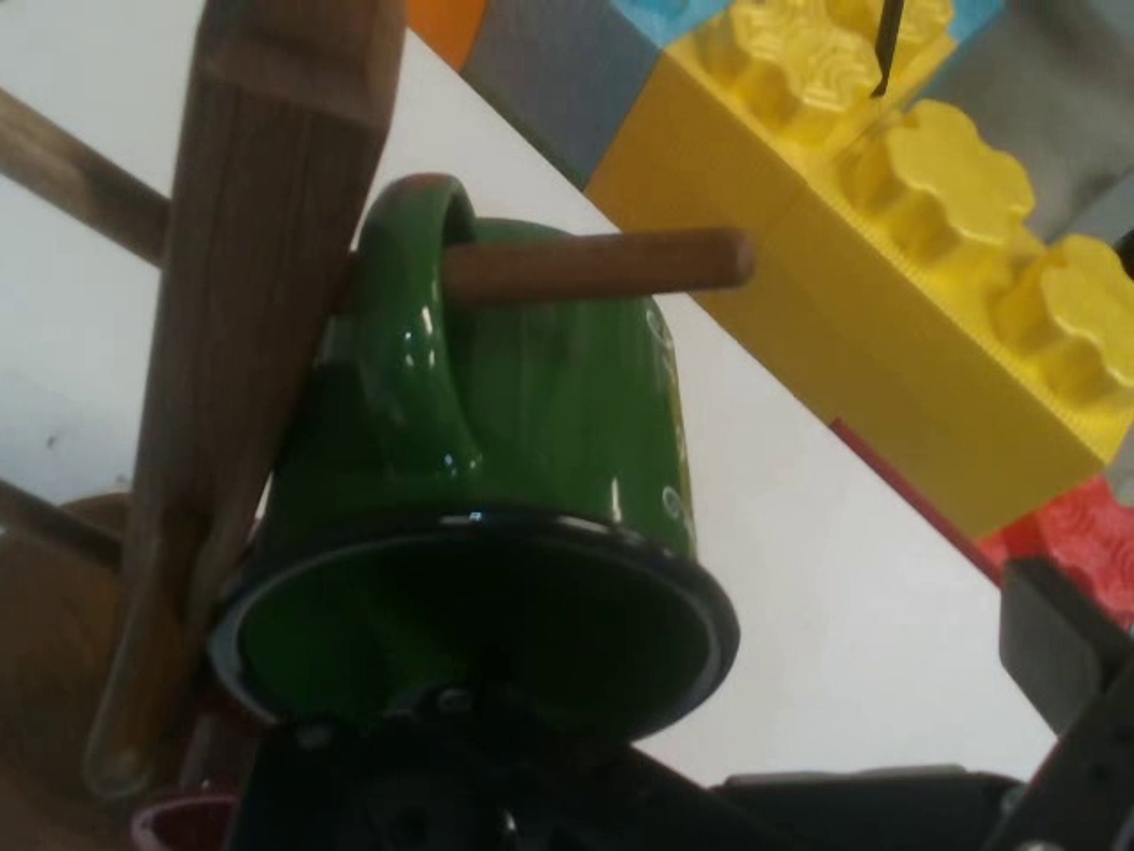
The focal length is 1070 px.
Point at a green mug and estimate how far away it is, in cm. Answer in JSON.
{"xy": [479, 522], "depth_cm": 15.5}
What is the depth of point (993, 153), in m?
0.847
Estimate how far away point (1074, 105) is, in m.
2.033
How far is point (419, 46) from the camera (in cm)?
56.0
